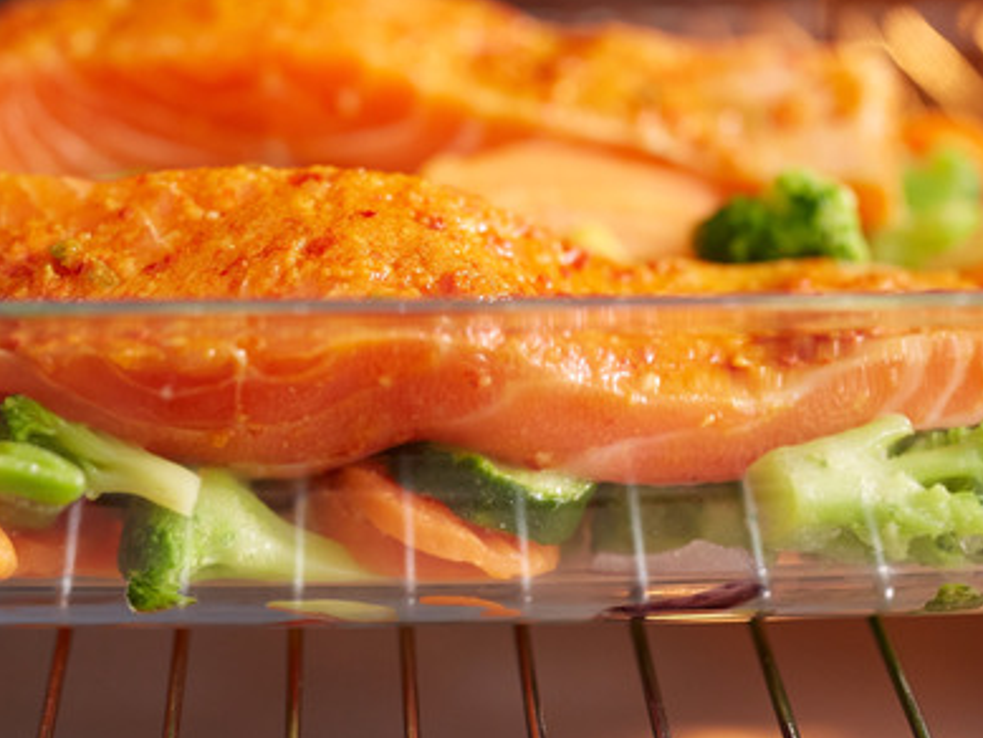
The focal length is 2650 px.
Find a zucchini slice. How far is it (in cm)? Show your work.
Position in the image: (496, 491)
Edge pixels: (390, 461), (584, 514)
Size in pixels = sqrt((584 - 390)^2 + (514 - 461)^2) = 201 px
Physical size ≈ 2.9 cm
Depth = focal length * physical size / size in pixels = 2650 * 2.9 / 201 = 38.2 cm
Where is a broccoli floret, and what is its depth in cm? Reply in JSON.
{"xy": [895, 494], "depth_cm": 37.2}
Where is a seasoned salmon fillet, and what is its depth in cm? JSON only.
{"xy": [299, 370], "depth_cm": 36.4}
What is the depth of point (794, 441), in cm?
37.5
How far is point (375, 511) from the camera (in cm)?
37.6
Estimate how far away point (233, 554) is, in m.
0.373
